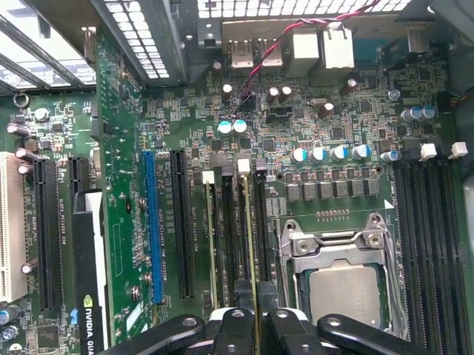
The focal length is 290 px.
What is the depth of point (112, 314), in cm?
11.3
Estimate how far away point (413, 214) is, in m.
0.192
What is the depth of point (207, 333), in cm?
10.3
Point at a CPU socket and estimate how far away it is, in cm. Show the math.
Pixel: (344, 285)
Edge pixels: (282, 284), (397, 275)
Apparent size = √((397 - 282)² + (284 - 275)²) = 115 px
Actual size ≈ 7.5 cm
Depth = focal length · actual size / apparent size = 290 · 7.5 / 115 = 18.9 cm
